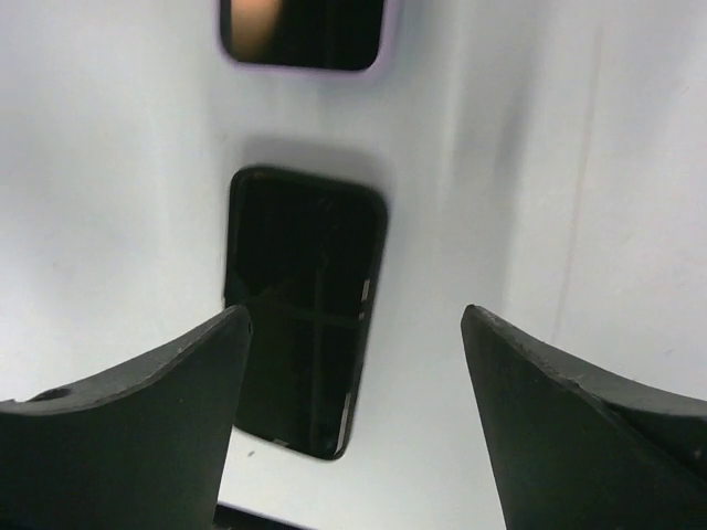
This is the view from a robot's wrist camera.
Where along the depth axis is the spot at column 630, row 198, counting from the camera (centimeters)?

17.0

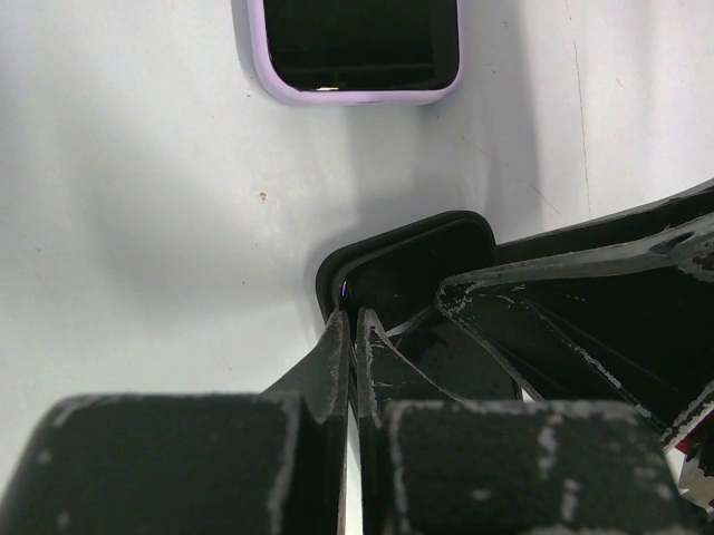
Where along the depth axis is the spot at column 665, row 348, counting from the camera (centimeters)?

10.7

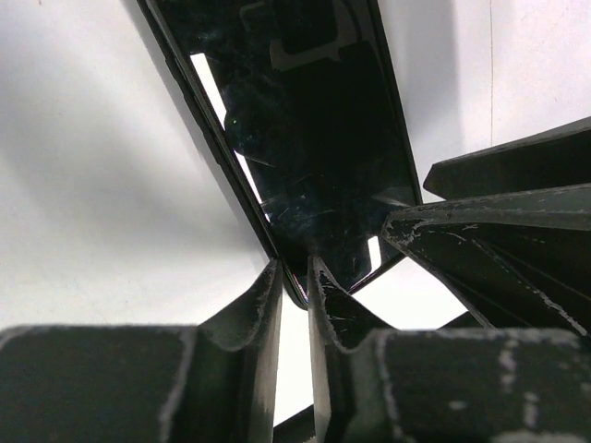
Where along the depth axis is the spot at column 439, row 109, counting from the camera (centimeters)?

15.6

